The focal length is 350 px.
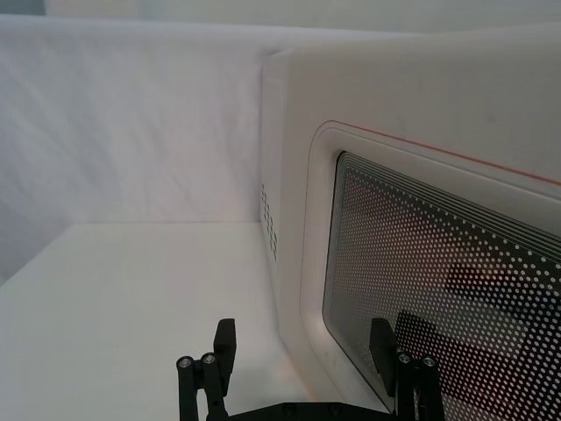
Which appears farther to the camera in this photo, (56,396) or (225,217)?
(225,217)

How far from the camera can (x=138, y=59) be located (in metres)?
0.461

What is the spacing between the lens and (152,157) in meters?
0.517

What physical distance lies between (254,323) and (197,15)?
475mm

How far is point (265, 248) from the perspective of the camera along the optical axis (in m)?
0.491

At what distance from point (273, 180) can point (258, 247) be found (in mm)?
133

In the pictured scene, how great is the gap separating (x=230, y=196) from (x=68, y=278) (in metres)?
0.248

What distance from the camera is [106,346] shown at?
0.311 metres

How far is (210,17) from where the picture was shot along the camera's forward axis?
0.545 meters

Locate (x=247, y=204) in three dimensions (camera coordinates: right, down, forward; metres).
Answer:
(-0.058, -0.010, 0.565)

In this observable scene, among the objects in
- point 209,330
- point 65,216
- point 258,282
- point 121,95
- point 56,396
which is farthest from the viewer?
point 65,216

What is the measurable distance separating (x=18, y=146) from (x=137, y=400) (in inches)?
16.38

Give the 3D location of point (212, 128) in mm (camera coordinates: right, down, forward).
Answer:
(-104, -121, 510)

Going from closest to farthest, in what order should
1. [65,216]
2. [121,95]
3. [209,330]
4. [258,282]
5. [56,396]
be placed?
[56,396] < [209,330] < [258,282] < [121,95] < [65,216]

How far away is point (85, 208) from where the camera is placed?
0.534m

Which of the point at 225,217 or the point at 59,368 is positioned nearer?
the point at 59,368

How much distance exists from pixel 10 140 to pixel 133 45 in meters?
0.222

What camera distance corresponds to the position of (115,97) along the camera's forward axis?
477 millimetres

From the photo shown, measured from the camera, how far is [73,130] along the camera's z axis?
487mm

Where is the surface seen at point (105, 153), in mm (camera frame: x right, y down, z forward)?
(-260, -83, 506)

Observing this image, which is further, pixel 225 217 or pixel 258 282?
pixel 225 217

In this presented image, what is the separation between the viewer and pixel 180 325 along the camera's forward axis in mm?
339

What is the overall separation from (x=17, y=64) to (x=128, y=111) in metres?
0.142
